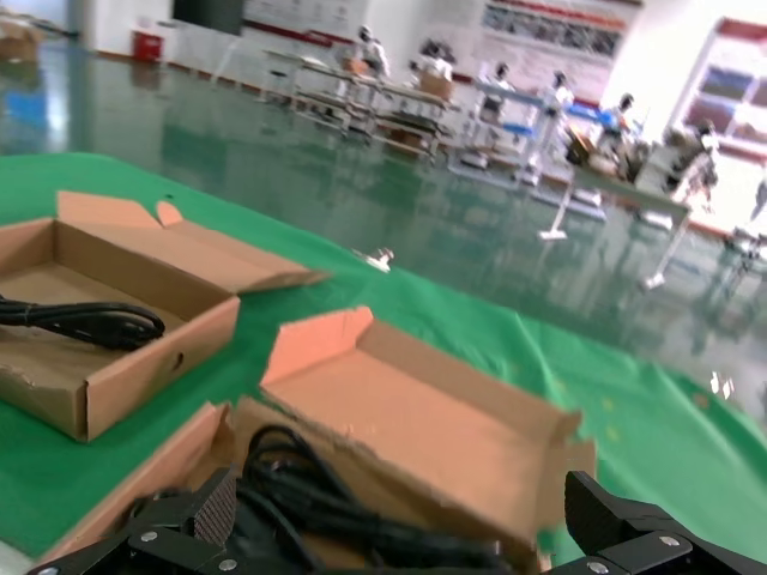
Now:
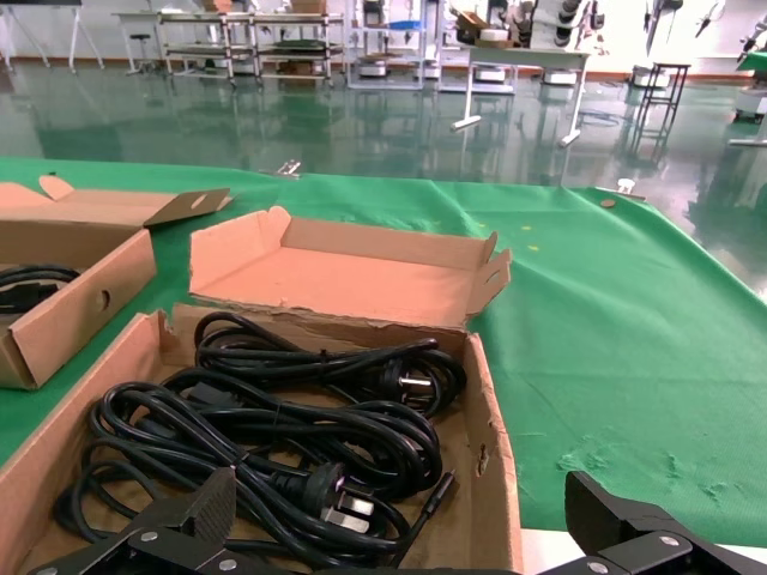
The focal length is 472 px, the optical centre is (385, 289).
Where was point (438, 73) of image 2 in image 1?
[535, 180]
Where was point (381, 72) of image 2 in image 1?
[482, 164]
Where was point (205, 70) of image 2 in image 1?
[323, 116]
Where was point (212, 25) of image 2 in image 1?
[343, 82]
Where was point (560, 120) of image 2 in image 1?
[644, 258]
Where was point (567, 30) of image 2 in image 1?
[677, 180]
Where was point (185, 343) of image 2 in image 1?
[239, 440]
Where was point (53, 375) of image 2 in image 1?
[105, 431]
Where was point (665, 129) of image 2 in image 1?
[757, 304]
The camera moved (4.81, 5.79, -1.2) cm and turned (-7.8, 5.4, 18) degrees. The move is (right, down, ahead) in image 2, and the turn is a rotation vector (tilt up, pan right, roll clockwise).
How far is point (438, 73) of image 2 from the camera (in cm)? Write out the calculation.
In image 1: (535, 180)
Lens distortion: small
Without the rotation = (535, 180) rotated by (7.8, -5.4, -18) degrees = (442, 78)
Parallax in y = 78 - 73 = 5 px, too small to triangulate
Estimated depth: about 429.1 cm
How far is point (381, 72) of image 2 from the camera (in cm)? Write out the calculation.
In image 1: (482, 164)
Lens distortion: small
Without the rotation = (482, 164) rotated by (7.8, -5.4, -18) degrees = (386, 77)
Parallax in x = 386 - 381 = 5 px, too small to triangulate
Estimated depth: about 453.2 cm
